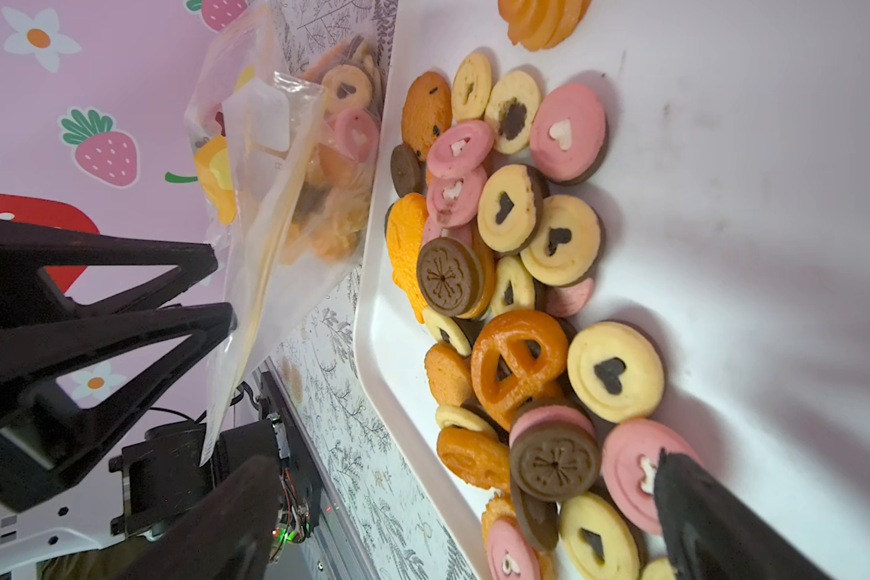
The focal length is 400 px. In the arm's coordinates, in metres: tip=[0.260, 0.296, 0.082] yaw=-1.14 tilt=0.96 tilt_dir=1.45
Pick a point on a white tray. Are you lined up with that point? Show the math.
White tray: at (808, 51)
Where the gripper would land if lowered vertically: (604, 418)
Error right in the image ≈ 0.050 m
Error up in the image ≈ 0.096 m
Image right, in the arm's axes = (cos(yaw), sin(yaw)) = (cos(-1.14), sin(-1.14)) = (0.418, -0.909)
Image up, in the arm's axes = (-sin(yaw), cos(yaw)) = (0.909, 0.418)
Move = error right * image right + error up * image up = 0.050 * (0.418, -0.909) + 0.096 * (0.909, 0.418) = (0.108, -0.005) m
Goal = tip + move = (0.260, 0.296) + (0.108, -0.005) = (0.368, 0.291) m
Length of the move = sqrt(0.108^2 + (-0.005)^2) = 0.108 m
Lined up (within 0.02 m)? 0.108 >= 0.02, so no
